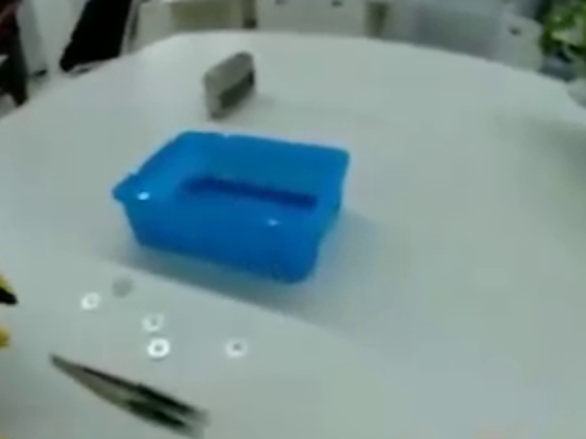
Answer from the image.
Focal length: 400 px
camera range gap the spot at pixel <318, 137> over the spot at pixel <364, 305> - 214 millimeters.
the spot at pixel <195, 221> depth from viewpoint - 294 millimeters.
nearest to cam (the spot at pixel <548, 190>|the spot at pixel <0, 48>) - The spot at pixel <548, 190>.
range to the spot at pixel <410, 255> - 321 millimeters.
